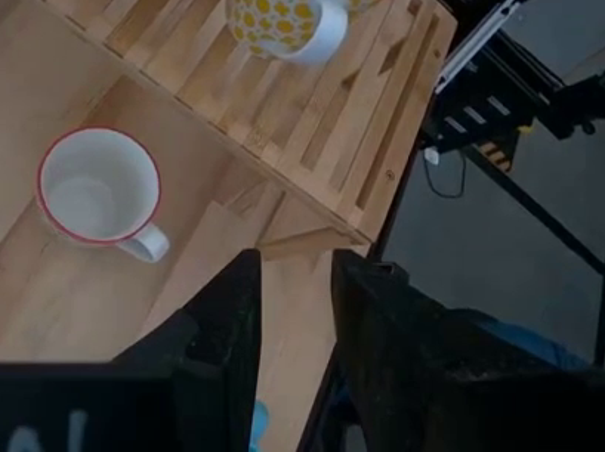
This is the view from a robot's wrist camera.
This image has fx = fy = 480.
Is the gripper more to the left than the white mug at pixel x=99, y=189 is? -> nope
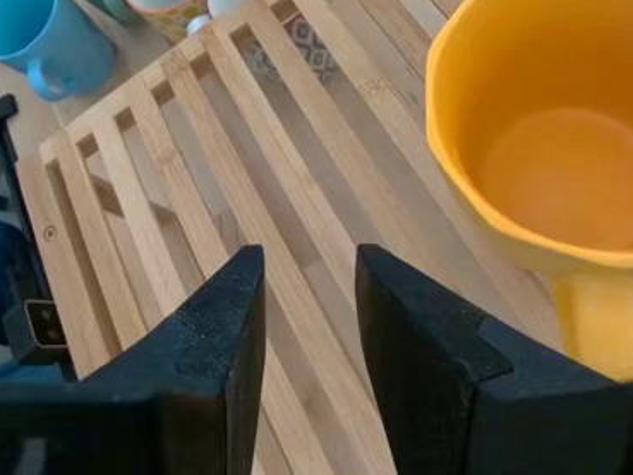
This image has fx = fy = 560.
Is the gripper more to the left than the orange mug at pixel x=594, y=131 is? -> yep
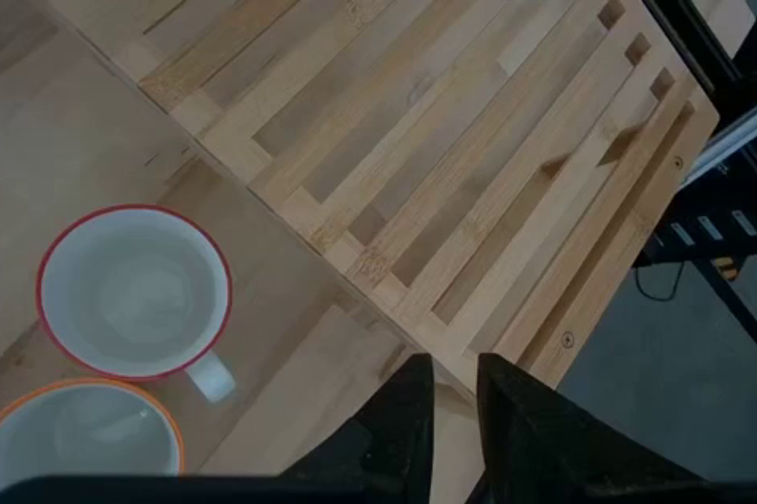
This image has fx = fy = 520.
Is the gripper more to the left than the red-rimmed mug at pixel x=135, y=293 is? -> nope
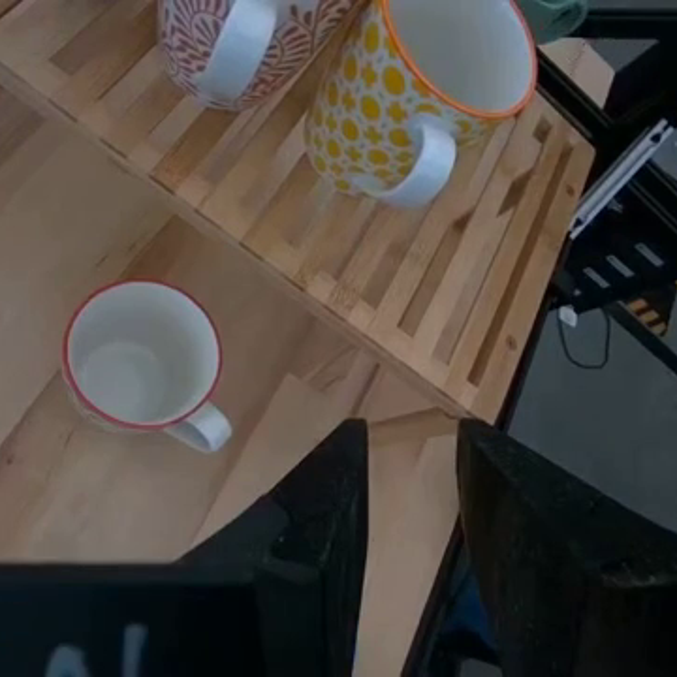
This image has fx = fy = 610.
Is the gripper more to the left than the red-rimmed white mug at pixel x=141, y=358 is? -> nope
